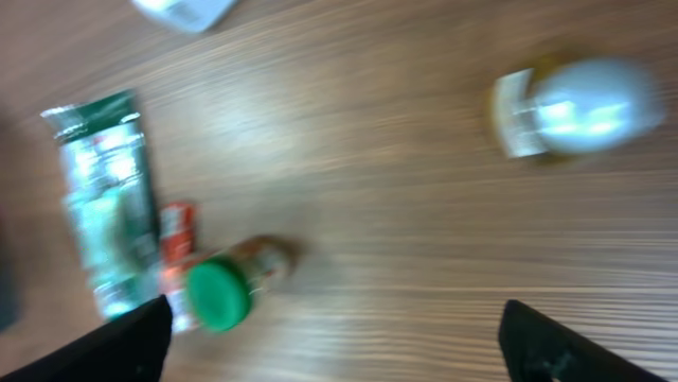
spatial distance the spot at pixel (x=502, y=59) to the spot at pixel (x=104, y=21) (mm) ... 438
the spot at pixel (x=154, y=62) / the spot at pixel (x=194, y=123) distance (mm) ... 86
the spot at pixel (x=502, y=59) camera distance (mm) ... 259
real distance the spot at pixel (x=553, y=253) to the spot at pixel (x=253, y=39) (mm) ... 326
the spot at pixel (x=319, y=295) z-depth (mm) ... 359
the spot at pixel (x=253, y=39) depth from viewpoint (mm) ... 333
